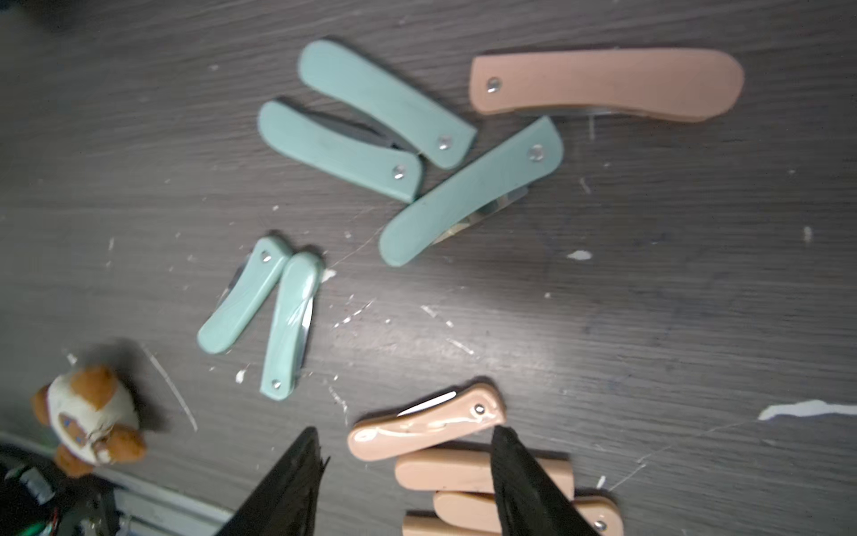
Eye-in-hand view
[request] Camera view: the plush toy at pixel (91, 417) left or right of the gripper?
[reply] left
[request] Estimate how much forward motion is left before the fingertips come level with the plush toy at pixel (91, 417). (in millimeters) Digits only.
[reply] 87
